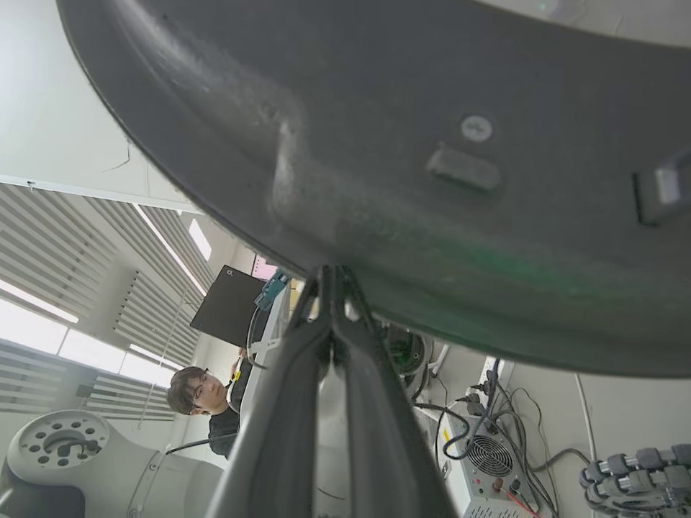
| the surface at <116, 357> camera distance | 3.3 m |
| the surface at <46, 400> distance to camera | 2.5 m |
| the surface at <25, 395> z distance from camera | 2.3 m |
| the surface at <66, 317> depth | 2.6 m |
| the surface at <24, 393> range from camera | 2.3 m |
